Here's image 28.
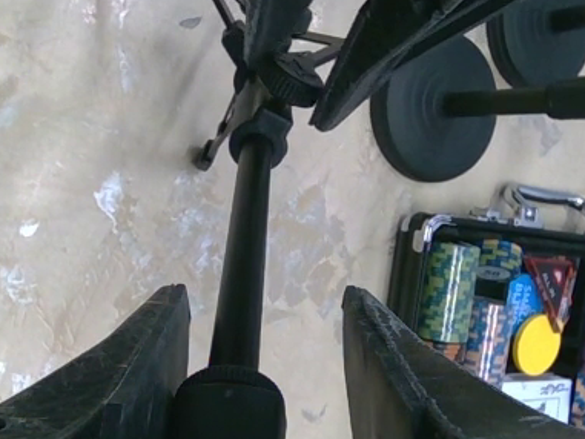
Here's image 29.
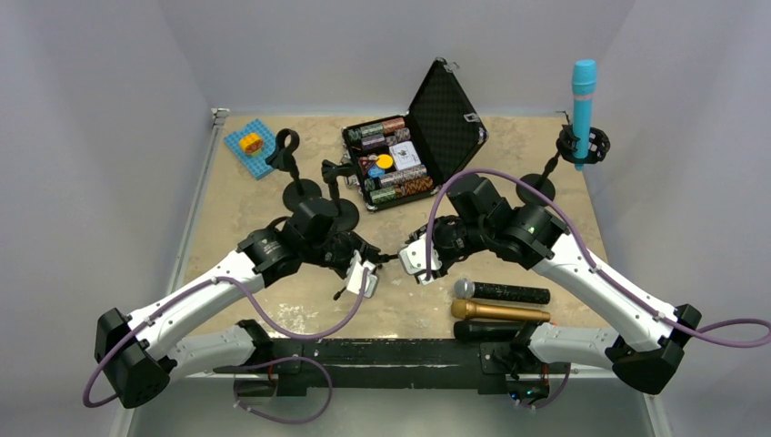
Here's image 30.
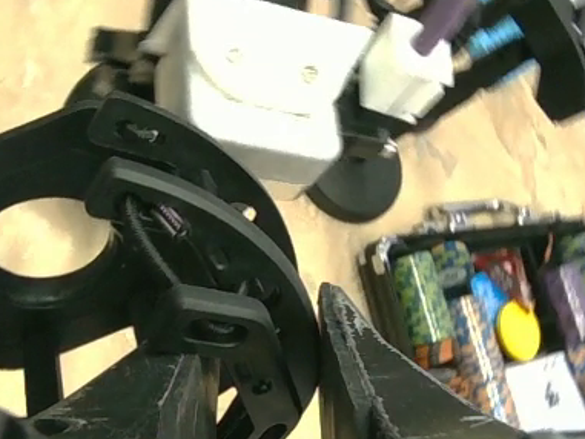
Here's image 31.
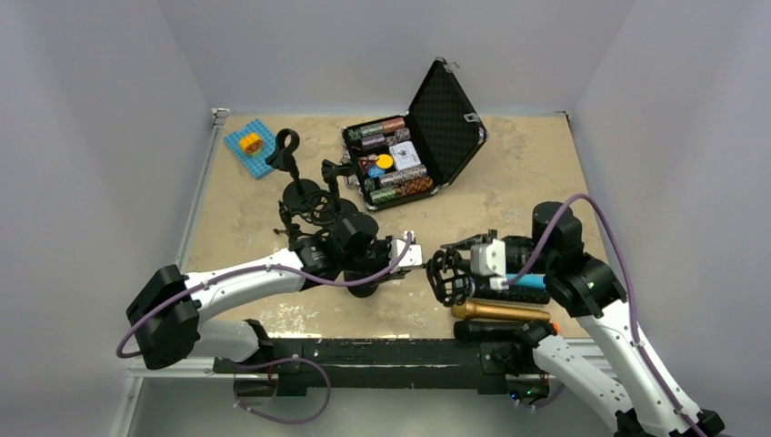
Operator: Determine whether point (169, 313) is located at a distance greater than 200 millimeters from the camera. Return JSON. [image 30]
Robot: {"result": false}
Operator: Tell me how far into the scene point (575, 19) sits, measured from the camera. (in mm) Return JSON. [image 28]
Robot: {"result_mm": 502}
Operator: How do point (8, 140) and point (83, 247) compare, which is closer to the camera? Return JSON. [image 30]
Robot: {"result": "point (8, 140)"}
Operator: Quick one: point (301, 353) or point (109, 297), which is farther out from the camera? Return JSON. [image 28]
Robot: {"result": "point (301, 353)"}
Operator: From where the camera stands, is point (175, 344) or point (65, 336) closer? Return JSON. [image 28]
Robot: {"result": "point (175, 344)"}
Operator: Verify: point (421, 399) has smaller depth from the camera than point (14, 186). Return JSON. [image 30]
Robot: {"result": true}
